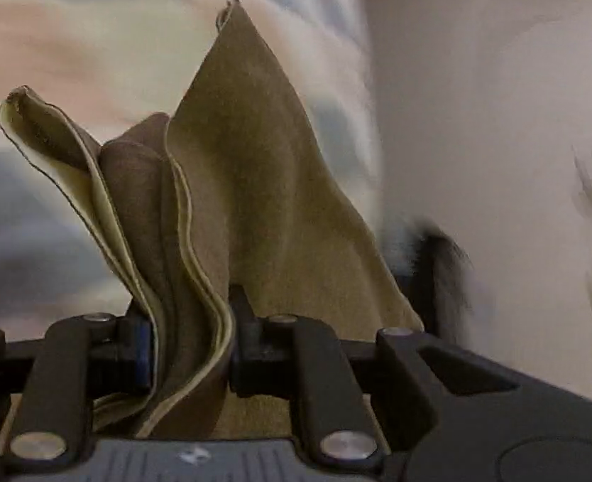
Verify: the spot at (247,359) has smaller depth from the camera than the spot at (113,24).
Yes
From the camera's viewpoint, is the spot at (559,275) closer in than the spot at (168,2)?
No
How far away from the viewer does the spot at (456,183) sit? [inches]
I'd say 72.9 inches.
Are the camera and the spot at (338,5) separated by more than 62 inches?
No
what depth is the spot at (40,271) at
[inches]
It's about 13.6 inches away.
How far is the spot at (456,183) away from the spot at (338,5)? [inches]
It comes to 41.7 inches.
